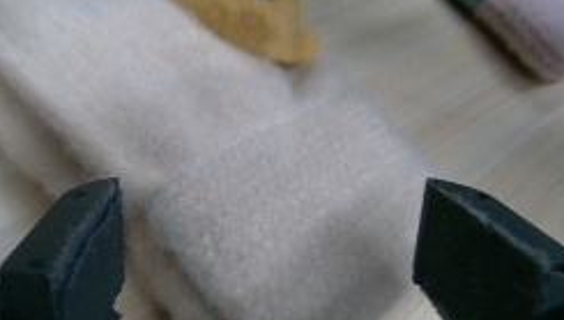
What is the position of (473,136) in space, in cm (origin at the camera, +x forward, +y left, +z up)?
(21.3, -7.7, 0.9)

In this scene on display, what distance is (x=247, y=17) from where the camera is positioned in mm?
145

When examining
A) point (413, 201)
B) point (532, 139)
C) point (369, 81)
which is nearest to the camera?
point (413, 201)

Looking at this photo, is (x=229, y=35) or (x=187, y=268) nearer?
(x=187, y=268)

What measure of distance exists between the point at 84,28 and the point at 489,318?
0.371 feet

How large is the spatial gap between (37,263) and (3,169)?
7.7 centimetres

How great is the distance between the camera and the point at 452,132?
0.209 m

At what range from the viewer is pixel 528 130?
0.756 ft

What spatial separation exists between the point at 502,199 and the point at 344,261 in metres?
0.125

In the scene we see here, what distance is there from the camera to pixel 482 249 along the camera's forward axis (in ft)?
0.278

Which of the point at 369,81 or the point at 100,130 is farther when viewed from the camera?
the point at 369,81

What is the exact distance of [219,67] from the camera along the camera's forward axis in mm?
138

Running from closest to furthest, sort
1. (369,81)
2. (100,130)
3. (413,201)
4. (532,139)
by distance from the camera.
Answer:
(100,130) → (413,201) → (369,81) → (532,139)

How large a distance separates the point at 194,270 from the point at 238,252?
13 mm

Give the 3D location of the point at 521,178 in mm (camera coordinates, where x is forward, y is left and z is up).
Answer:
(211, -95, -8)

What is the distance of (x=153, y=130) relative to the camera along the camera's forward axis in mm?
98

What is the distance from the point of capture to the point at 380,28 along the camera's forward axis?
227 mm

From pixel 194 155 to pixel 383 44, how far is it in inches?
5.77

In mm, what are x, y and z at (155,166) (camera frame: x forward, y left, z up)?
(93, 24, -1)

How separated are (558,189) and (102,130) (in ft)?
0.630

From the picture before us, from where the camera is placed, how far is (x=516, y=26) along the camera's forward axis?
0.242 m

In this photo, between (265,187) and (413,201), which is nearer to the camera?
(265,187)

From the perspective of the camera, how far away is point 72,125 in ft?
0.311
